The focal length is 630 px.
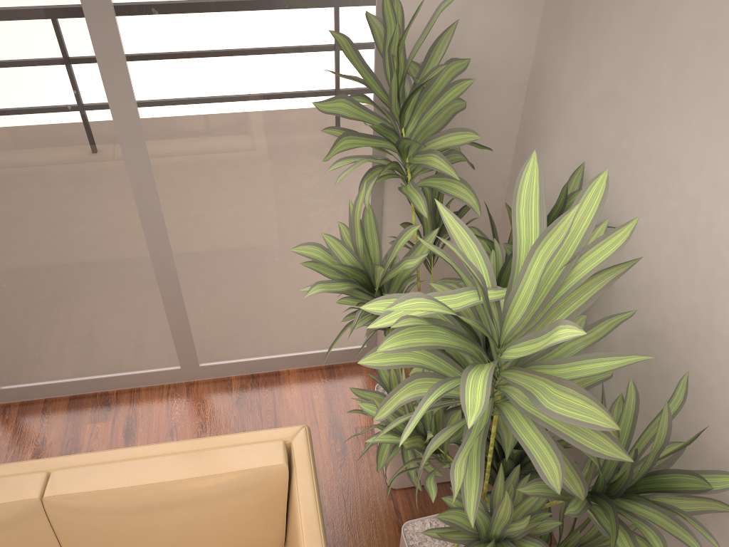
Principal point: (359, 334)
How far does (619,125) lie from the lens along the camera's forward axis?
6.57 ft

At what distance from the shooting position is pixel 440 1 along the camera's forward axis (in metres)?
2.33

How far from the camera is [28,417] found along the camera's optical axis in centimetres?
330

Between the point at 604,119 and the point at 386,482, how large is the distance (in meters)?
1.85

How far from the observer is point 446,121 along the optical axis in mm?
2226

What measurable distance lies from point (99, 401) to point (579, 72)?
2788 mm

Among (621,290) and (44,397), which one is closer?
(621,290)

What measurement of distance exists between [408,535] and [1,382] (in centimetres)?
224

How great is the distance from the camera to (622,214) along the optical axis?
2039mm

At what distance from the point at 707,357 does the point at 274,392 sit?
226cm

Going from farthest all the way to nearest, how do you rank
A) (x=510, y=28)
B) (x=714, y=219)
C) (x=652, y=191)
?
(x=510, y=28) > (x=652, y=191) > (x=714, y=219)

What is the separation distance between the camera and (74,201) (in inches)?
103

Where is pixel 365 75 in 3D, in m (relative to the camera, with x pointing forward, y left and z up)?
(2.02, -0.02, 0.83)

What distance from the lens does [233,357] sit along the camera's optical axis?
3421 mm

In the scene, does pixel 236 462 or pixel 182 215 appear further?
pixel 182 215

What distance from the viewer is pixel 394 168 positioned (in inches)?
86.0

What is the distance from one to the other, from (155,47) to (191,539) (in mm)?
1761

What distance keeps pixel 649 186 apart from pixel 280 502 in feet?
5.20

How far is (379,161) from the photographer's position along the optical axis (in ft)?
7.51

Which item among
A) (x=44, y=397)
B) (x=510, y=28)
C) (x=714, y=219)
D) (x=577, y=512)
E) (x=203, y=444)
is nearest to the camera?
(x=577, y=512)

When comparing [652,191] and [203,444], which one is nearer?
[652,191]

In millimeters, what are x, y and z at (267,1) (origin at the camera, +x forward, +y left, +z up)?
(2224, 327, 1177)

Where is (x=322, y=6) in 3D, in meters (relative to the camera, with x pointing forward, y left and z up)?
(2.27, 0.13, 1.18)
